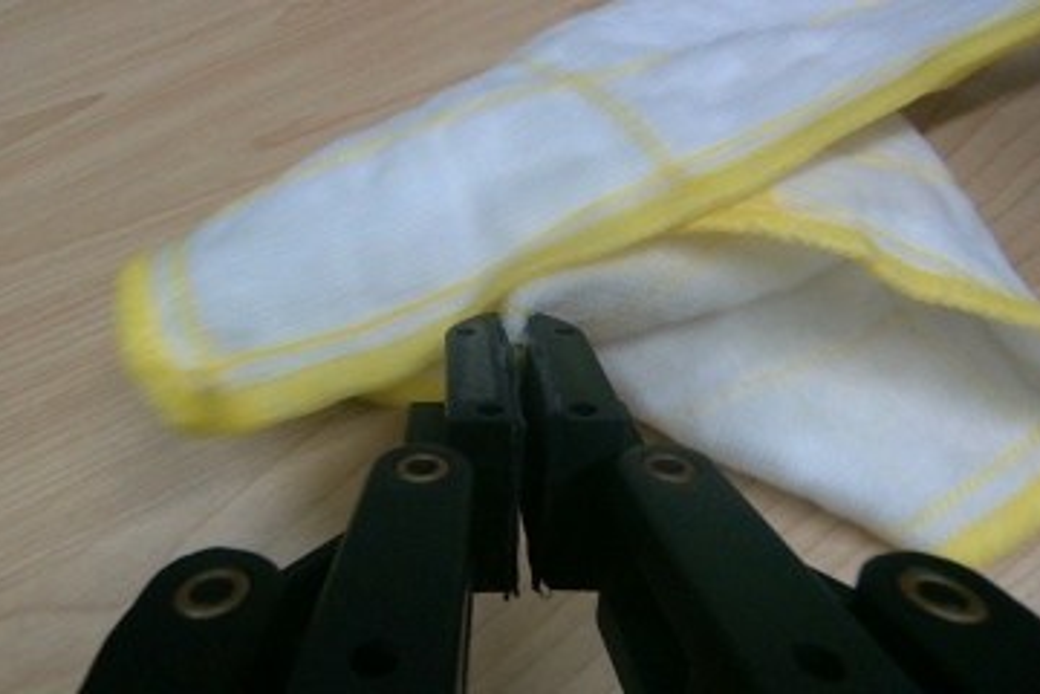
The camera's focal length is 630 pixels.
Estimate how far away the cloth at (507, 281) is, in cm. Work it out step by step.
Real size ≈ 15.6 cm
Edges: (122, 281), (1018, 281)
Size in the image = 1018 - 122 = 896 px
Distance = focal length × real size / size in the image = 630 × 15.6 / 896 = 11.0 cm
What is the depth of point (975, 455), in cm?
10.3
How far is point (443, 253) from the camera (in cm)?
11.5
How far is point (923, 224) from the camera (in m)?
0.103
